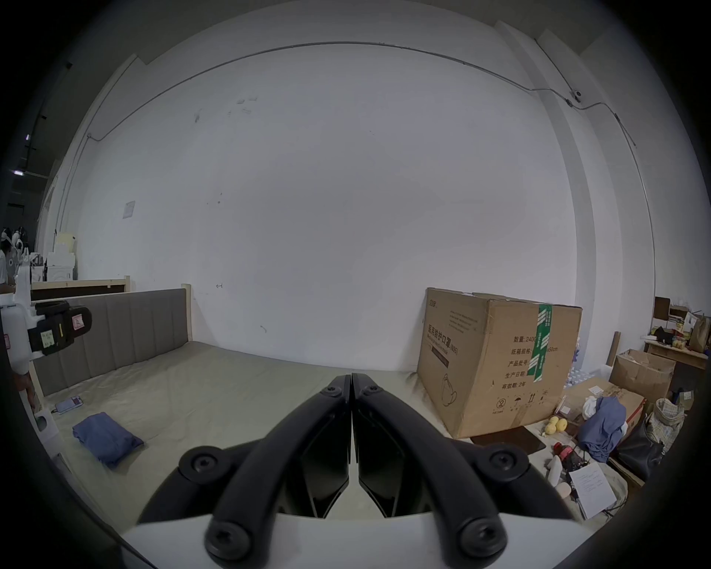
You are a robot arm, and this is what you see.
Input: How much larger is the depth of the surface at (446, 118) than that of the surface at (223, 389)? Answer in a sentence.
Output: Seen from the camera, the surface at (446, 118) lies further off than the surface at (223, 389) by about 0.380 m.
Input: How much larger is the depth of the surface at (355, 332) than that of the surface at (317, 389)? Answer in a sentence.
Output: Seen from the camera, the surface at (355, 332) lies further off than the surface at (317, 389) by about 0.294 m.
Input: How much larger is the depth of the surface at (518, 206) than that of the surface at (207, 375)? Answer in a sentence.
Output: Seen from the camera, the surface at (518, 206) lies further off than the surface at (207, 375) by about 0.328 m.
Input: Estimate the distance between the camera and the surface at (239, 247). Answer in a sentence.
Output: The estimated depth of the surface at (239, 247) from the camera is 1.137 m.
